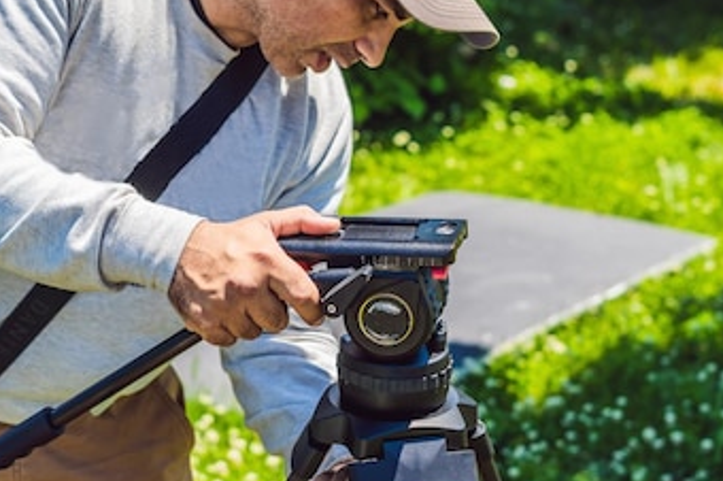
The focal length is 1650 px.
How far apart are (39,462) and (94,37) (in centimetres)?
71

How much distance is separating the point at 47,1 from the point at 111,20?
4.8 inches

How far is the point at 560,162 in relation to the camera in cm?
754

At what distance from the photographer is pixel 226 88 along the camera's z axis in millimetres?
2299

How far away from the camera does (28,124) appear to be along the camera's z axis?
213 centimetres

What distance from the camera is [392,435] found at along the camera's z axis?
2.07 metres

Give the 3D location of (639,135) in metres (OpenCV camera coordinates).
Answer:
(1.32, -0.50, 7.83)

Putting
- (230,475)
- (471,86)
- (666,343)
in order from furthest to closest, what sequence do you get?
1. (471,86)
2. (666,343)
3. (230,475)

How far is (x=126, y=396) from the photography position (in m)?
2.62

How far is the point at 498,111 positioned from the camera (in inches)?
323

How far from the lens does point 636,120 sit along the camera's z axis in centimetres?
809

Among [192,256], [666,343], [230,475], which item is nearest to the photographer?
[192,256]

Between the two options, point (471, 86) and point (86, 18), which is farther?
point (471, 86)

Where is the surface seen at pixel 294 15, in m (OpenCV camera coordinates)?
(-0.09, -0.30, 2.19)

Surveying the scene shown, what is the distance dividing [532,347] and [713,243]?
130cm

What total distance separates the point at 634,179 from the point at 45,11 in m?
5.52

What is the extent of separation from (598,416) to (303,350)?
2.70 metres

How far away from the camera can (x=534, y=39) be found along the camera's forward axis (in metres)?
9.49

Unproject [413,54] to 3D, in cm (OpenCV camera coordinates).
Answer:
(26, -94, 831)

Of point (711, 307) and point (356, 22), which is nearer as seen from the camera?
point (356, 22)

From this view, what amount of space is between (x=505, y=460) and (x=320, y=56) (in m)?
2.85

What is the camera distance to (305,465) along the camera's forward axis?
7.14 ft
